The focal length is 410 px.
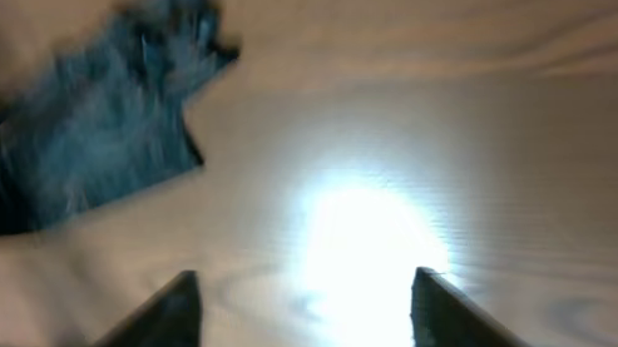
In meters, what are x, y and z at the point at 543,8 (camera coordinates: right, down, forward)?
(0.165, -0.117, 0.281)

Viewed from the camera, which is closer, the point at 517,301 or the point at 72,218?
the point at 517,301

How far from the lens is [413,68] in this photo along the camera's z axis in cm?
32.1

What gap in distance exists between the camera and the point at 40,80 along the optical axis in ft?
1.488

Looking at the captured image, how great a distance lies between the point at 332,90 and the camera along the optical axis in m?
0.348

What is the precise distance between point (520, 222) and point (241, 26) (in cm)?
28.9

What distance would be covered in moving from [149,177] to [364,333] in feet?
0.912

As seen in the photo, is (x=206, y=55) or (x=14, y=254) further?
(x=14, y=254)

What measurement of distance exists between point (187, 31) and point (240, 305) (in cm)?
29.3

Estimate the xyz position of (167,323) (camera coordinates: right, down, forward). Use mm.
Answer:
(-25, 26, 71)

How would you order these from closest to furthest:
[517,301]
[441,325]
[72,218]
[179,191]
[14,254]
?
[441,325], [517,301], [179,191], [72,218], [14,254]

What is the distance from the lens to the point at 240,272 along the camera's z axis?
0.443m

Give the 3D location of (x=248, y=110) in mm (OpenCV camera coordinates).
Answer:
(-57, -59, 380)

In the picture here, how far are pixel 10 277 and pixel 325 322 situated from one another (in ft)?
1.562

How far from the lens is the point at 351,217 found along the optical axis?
0.379 meters

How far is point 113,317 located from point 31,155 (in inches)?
9.07

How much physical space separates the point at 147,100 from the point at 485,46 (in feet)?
1.042

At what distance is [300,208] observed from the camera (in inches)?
15.53

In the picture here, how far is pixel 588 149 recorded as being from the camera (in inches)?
11.79

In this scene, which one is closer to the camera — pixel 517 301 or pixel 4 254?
pixel 517 301

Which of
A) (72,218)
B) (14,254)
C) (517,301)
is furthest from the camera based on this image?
(14,254)

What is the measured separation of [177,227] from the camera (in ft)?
1.484

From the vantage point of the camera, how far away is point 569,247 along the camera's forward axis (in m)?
0.325
